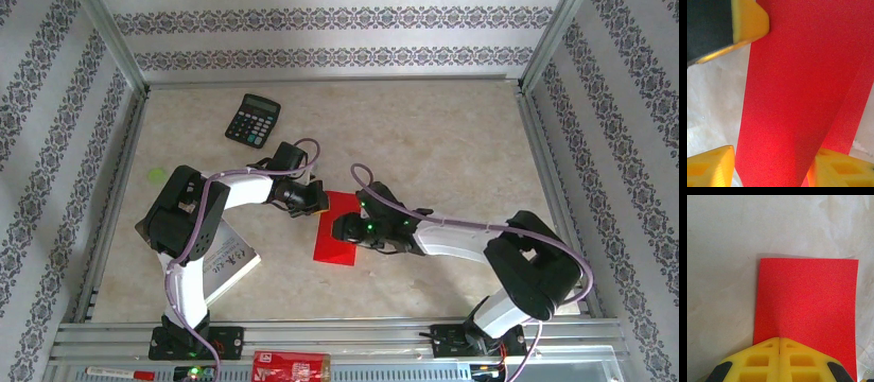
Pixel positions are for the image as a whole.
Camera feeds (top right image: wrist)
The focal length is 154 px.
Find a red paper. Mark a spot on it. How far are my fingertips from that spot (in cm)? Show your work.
Where the fingertips would meet: at (770, 153), depth ≈ 9.3 cm
Red paper: at (800, 89), depth ≈ 11.3 cm
Ahead = object depth - fingertip depth = 11.3 - 9.3 = 2.0 cm
Right of the fingertips ≈ 2.2 cm
Down from the fingertips ≈ -3.9 cm
Total distance = √(ahead² + right² + down²) = √(2.0² + 2.2² + (-3.9)²) = 4.9 cm
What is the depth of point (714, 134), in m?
0.192
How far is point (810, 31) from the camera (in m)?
0.104
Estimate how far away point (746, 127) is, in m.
0.153
